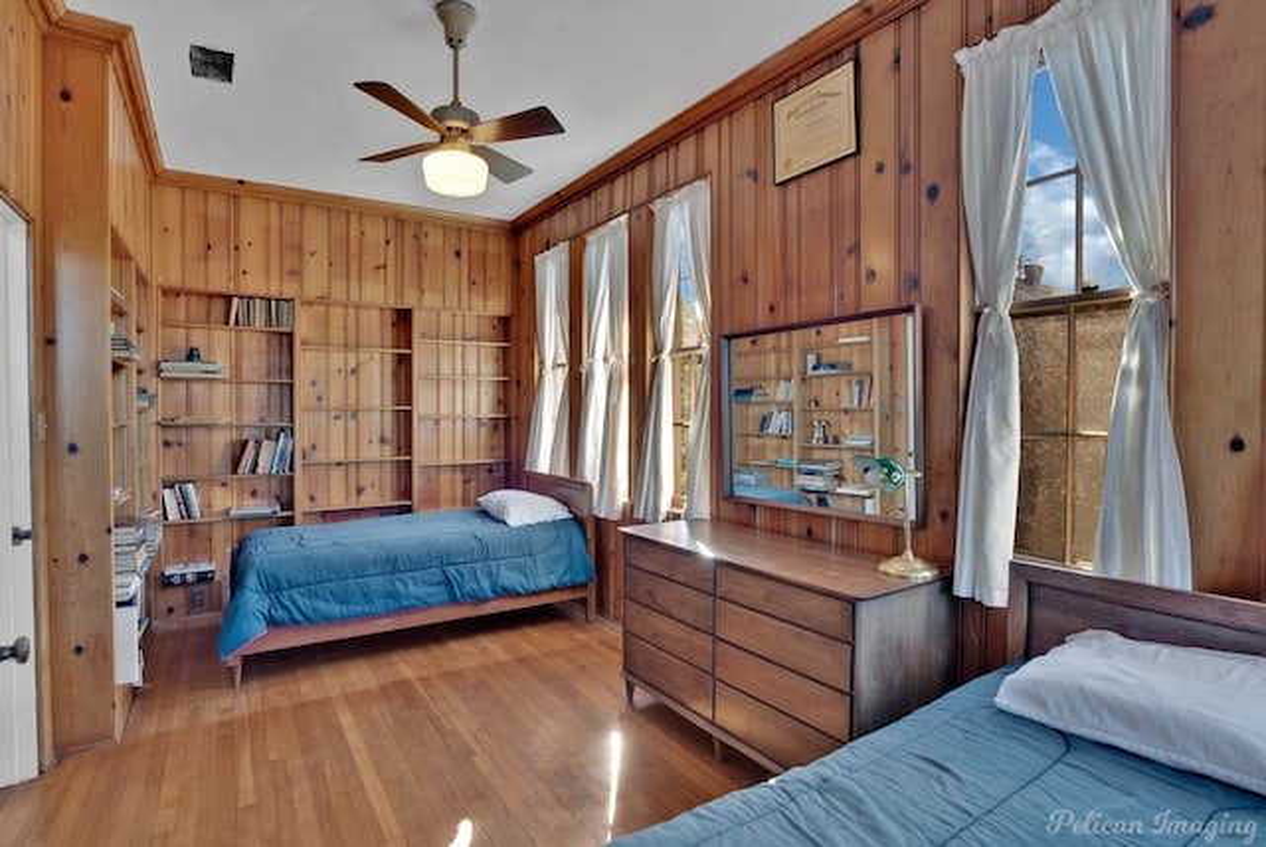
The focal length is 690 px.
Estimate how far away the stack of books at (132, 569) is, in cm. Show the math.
Opposite edges: (131, 525), (131, 603)
Physical span: about 34.6 cm
Apparent span = 603 - 525 = 78 px
Depth = focal length * physical span / apparent span = 690 * 34.6 / 78 = 306.1 cm
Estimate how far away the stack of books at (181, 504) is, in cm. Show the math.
Opposite edges: (161, 501), (200, 501)
Physical span: about 24.5 cm
Apparent span = 200 - 161 = 39 px
Depth = focal length * physical span / apparent span = 690 * 24.5 / 39 = 433.5 cm
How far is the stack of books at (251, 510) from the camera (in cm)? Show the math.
Opposite edges: (228, 514), (281, 509)
Physical span: about 36.0 cm
Apparent span = sqrt((281 - 228)^2 + (514 - 509)^2) = 53 px
Depth = focal length * physical span / apparent span = 690 * 36.0 / 53 = 468.7 cm
